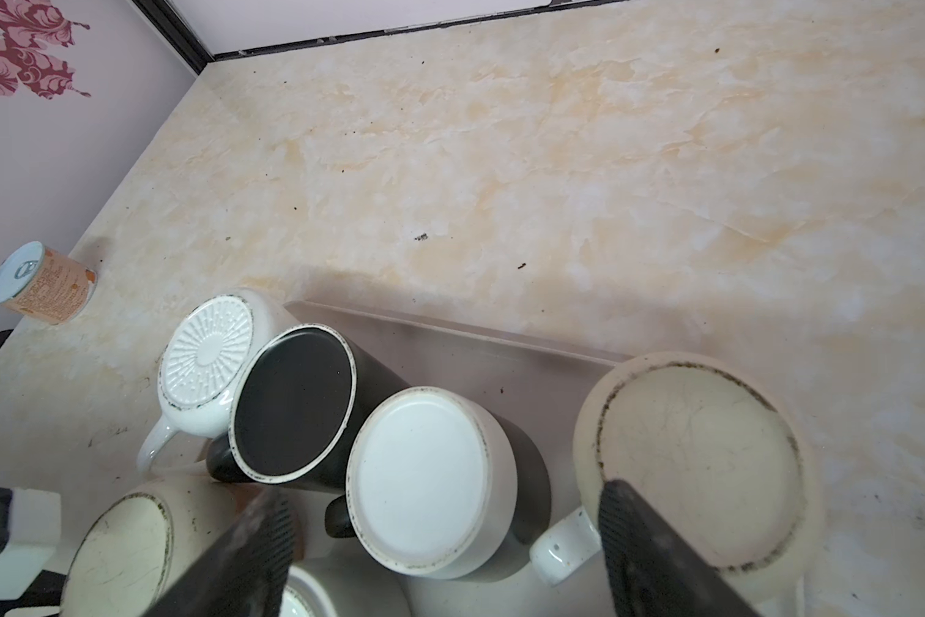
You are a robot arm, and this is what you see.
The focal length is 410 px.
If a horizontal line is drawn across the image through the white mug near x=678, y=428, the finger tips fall below it.
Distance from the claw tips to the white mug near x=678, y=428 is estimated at 11.1cm.
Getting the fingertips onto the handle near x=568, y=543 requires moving 5.7cm right, 9.5cm down and 5.0cm forward.
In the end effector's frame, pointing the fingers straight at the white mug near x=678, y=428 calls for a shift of 9.2cm right and 3.3cm down.
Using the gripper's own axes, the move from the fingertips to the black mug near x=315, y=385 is 6.6cm left, 6.3cm down and 11.1cm forward.
